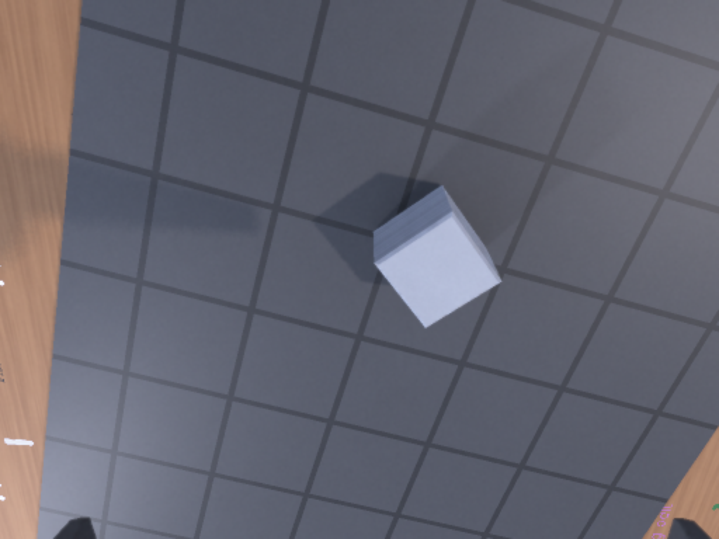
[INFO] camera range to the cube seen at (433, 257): 19.0 cm.
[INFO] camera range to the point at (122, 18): 18.9 cm.
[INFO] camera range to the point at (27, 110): 20.3 cm.
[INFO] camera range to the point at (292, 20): 18.9 cm.
